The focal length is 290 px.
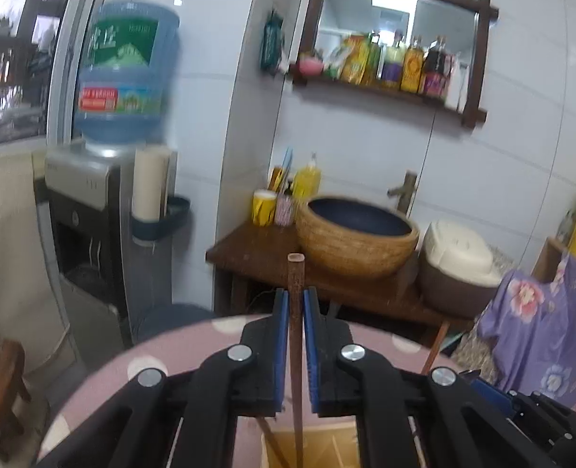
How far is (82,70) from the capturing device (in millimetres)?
529

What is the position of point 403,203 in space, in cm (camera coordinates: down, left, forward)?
(-10.9, -41.2, 98.2)

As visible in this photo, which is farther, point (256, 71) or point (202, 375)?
point (256, 71)

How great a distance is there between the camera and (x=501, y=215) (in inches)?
37.79

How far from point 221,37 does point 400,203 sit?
2.632ft

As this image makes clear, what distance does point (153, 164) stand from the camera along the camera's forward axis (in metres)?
0.59

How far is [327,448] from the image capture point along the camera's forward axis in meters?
0.23

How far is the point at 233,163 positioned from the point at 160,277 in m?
0.45

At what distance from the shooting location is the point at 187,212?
2.606 feet

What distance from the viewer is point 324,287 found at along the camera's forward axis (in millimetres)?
739

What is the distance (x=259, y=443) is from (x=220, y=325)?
10.14 inches

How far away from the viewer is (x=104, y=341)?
78.0 cm

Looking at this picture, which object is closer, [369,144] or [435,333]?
[435,333]

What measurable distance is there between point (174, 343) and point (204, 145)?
0.54m

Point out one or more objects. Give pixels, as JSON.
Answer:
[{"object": "brown chopstick", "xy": [295, 378]}]

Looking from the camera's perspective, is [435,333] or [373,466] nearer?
[373,466]

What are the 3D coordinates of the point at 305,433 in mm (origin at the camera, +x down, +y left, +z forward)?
(185, -14, 223)

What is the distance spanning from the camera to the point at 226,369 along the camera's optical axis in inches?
2.85
